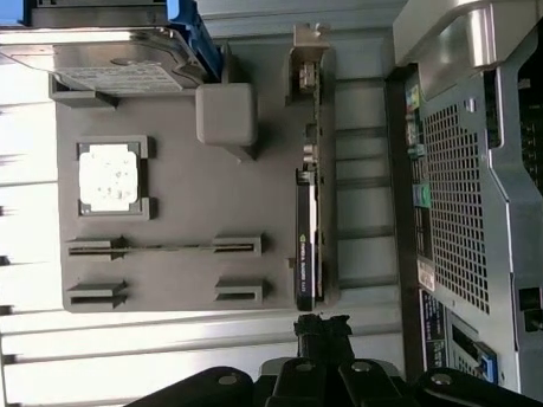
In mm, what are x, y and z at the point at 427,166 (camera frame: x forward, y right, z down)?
(309, 106, -25)

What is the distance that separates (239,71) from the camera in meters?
0.365

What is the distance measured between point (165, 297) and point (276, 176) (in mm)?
129

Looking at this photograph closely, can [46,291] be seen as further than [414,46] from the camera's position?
Yes

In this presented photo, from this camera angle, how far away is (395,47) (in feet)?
1.006

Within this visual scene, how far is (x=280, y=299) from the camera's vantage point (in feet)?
1.211

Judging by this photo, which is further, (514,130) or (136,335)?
(136,335)

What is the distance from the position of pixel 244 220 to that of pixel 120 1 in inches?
7.59

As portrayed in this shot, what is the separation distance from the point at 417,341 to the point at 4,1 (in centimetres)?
33.7

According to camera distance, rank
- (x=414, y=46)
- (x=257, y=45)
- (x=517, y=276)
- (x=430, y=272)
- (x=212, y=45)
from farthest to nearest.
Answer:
(x=257, y=45) → (x=430, y=272) → (x=212, y=45) → (x=414, y=46) → (x=517, y=276)

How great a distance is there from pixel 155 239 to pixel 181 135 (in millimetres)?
84

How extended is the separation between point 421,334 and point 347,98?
19.3cm

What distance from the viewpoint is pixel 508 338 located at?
8.22 inches

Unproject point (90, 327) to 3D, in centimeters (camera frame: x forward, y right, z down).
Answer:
(38.6, -14.6, 10.0)

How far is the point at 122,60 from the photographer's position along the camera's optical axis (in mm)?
258

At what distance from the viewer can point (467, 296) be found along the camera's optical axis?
10.06 inches

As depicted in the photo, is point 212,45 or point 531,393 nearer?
point 531,393

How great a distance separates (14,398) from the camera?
390mm

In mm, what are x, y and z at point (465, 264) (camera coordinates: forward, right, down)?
(256, 109, 34)

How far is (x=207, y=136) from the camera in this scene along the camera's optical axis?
8.97 inches

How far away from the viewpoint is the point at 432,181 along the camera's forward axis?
30.3 cm

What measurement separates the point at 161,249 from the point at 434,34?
0.794ft

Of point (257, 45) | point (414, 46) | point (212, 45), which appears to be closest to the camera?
point (414, 46)
